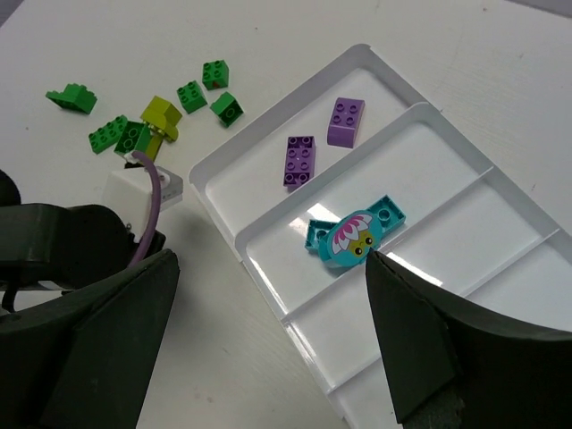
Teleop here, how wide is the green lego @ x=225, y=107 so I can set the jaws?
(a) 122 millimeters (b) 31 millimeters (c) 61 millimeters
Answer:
(b)
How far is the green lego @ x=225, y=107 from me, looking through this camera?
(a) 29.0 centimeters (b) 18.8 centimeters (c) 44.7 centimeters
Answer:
(c)
